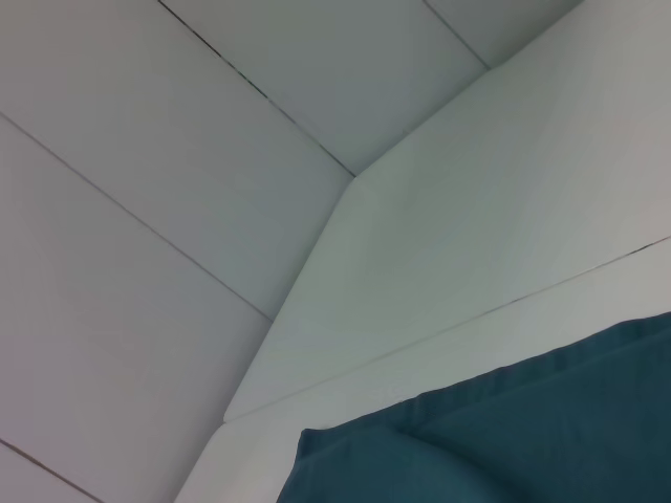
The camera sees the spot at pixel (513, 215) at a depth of 644 millimeters.
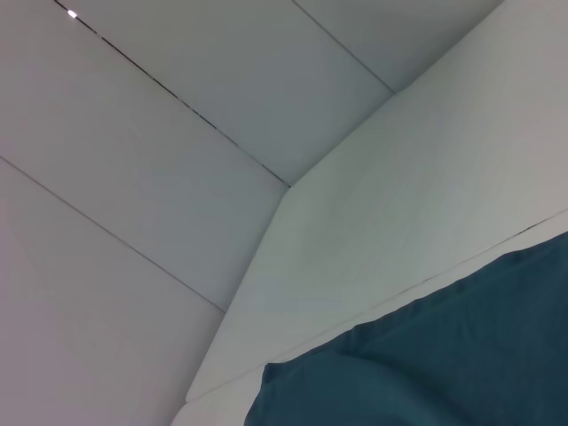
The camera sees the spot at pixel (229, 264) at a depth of 1180 millimeters.
